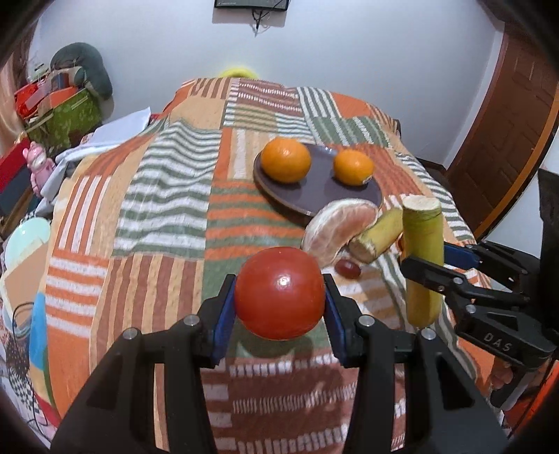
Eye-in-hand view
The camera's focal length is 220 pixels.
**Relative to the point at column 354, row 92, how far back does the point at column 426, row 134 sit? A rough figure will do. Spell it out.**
twenty-eight centimetres

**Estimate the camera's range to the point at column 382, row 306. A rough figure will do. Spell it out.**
nineteen centimetres

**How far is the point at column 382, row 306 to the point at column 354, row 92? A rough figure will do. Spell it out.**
one hundred forty-seven centimetres

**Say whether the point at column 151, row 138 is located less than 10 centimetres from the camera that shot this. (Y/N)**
N

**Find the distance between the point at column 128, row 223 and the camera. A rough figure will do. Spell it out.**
twenty-one centimetres

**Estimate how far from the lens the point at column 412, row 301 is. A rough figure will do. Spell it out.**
fourteen centimetres

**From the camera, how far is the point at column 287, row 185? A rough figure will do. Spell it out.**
twenty-nine centimetres

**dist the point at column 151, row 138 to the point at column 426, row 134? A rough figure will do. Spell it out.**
two hundred five centimetres

